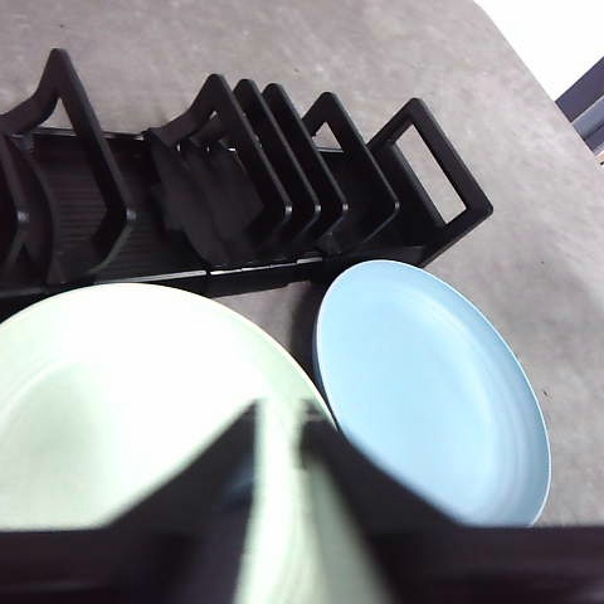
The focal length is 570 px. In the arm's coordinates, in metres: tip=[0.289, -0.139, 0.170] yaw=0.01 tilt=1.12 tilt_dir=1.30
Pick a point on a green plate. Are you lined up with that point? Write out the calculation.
Green plate: at (97, 417)
Where the gripper would land if it went straight down: (96, 581)
Error right in the picture ≈ -0.014 m
Error up in the picture ≈ 0.071 m
Picture right, in the arm's axes = (cos(yaw), sin(yaw)) = (cos(0.01), sin(0.01)) = (1.000, 0.010)
Picture up, in the arm's axes = (-sin(yaw), cos(yaw)) = (-0.010, 1.000)
Move = error right × picture right + error up × picture up = -0.014 × (1.000, 0.010) + 0.071 × (-0.010, 1.000) = (-0.015, 0.071) m
Target = tip + move = (0.289, -0.139) + (-0.015, 0.071) = (0.274, -0.068) m
Length of the move = √((-0.015)² + 0.071²) = 0.073 m
Lined up (within 0.02 m)? 0.073 ≥ 0.02, so no
